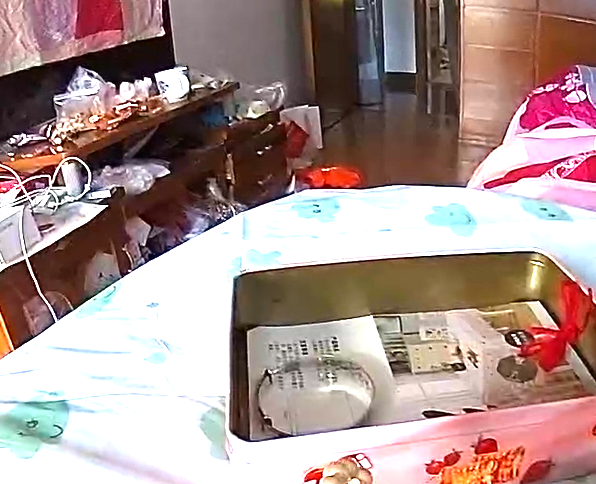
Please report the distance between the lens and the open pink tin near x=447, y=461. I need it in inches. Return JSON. {"estimate_in": 8.4}
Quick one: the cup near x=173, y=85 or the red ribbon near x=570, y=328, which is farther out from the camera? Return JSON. {"estimate": "cup"}
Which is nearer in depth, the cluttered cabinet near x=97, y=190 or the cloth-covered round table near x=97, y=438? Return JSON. {"estimate": "cloth-covered round table"}
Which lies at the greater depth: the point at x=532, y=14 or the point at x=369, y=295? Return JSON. {"estimate": "point at x=532, y=14"}
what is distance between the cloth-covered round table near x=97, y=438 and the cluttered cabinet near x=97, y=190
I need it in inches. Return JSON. {"estimate_in": 46.0}
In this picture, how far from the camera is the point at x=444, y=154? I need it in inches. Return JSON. {"estimate_in": 125.2}
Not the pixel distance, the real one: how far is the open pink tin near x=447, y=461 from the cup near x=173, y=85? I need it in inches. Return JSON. {"estimate_in": 61.1}
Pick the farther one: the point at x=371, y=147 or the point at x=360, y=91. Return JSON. {"estimate": "point at x=360, y=91"}
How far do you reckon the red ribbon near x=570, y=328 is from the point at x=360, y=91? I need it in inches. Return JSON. {"estimate_in": 160.6}
